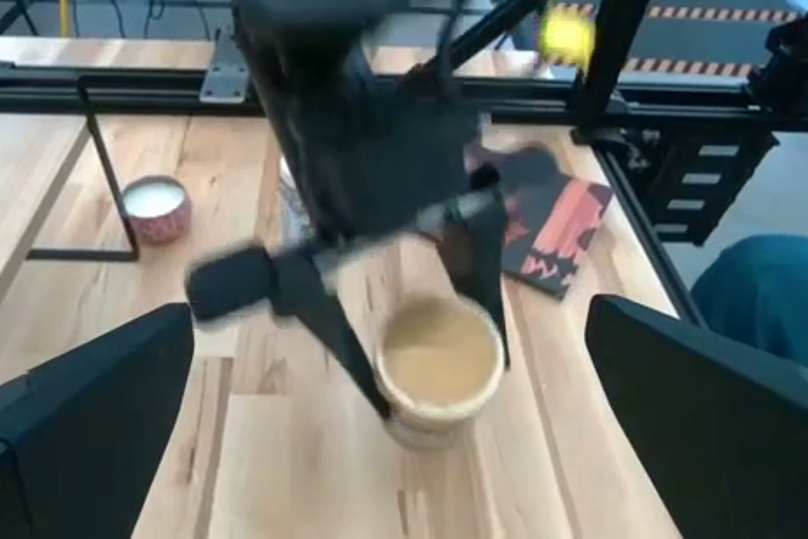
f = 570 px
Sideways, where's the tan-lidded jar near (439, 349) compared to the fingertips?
right 3.5 cm
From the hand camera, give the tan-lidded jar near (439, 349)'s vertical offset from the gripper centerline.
down 8.7 cm
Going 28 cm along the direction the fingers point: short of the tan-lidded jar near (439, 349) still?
no
